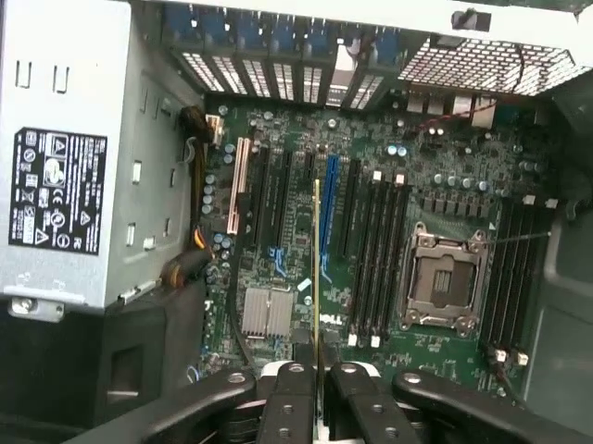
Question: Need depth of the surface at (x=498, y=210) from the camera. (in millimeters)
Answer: 335 mm

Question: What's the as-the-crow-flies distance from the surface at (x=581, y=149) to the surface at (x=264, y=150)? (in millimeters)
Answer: 276 mm

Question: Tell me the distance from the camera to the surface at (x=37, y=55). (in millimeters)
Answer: 189 mm

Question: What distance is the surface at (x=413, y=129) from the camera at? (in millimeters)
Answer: 326 mm

